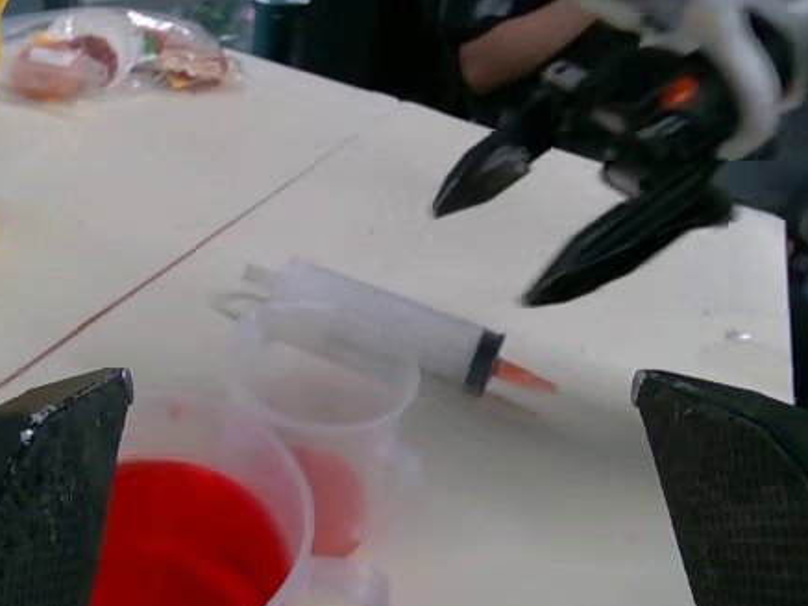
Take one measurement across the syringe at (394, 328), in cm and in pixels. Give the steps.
Physical size ~ 20.0 cm
Edge pixels: (247, 272), (556, 390)
Size in the image = sqrt((556 - 247)**2 + (390 - 272)**2) = 331 px
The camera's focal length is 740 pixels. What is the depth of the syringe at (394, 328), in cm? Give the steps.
Depth = focal length * physical size / size in the image = 740 * 20.0 / 331 = 44.7 cm
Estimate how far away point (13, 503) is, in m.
0.067
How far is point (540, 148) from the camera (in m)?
0.310
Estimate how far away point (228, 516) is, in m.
0.228
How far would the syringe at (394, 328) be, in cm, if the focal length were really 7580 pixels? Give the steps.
Depth = focal length * physical size / size in the image = 7580 * 20.0 / 331 = 458.0 cm
